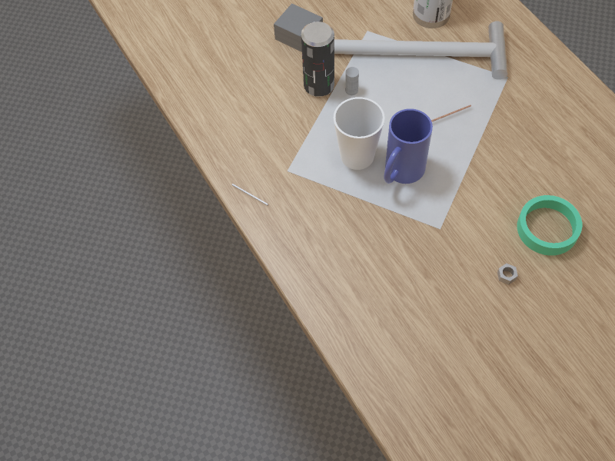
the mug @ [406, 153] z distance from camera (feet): 4.0
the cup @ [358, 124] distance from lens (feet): 4.3
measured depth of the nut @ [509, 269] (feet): 4.0
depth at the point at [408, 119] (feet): 4.1
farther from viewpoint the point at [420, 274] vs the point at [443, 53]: point at [443, 53]
